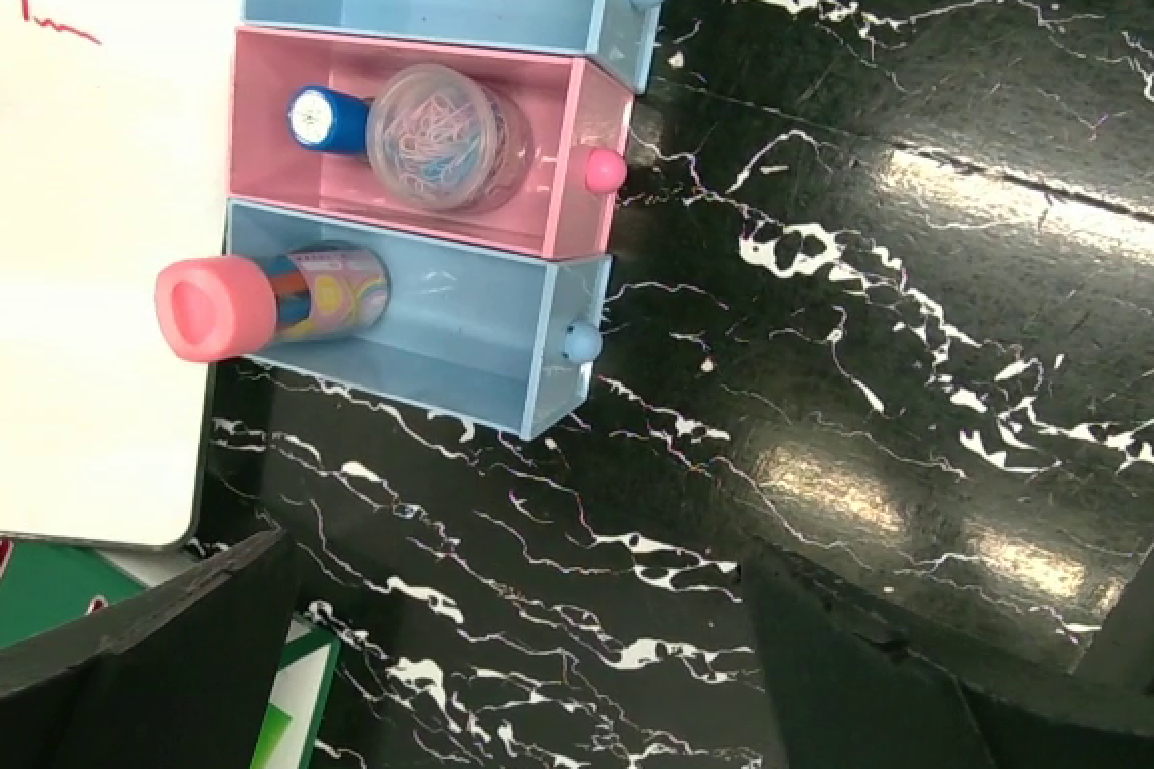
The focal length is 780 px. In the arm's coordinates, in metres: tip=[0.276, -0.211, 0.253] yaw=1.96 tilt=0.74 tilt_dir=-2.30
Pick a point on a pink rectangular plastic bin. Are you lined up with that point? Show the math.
Pink rectangular plastic bin: pixel (575, 107)
Where the gripper would land, going straight down: (713, 386)
Error right in the image: about -0.045 m
Error up in the image: about 0.112 m
Image right, in the arm's axes = (cos(yaw), sin(yaw)) = (cos(1.96), sin(1.96)) = (-0.379, 0.925)
Image up, in the arm's axes = (-sin(yaw), cos(yaw)) = (-0.925, -0.379)
Move = error right * image right + error up * image up = -0.045 * (-0.379, 0.925) + 0.112 * (-0.925, -0.379) = (-0.087, -0.084) m
New position = tip + move = (0.276, -0.211) + (-0.087, -0.084) = (0.189, -0.295) m
Distance to move = sqrt((-0.087)^2 + (-0.084)^2) = 0.121 m
Lined up (within 0.02 m)? 0.121 >= 0.02, so no
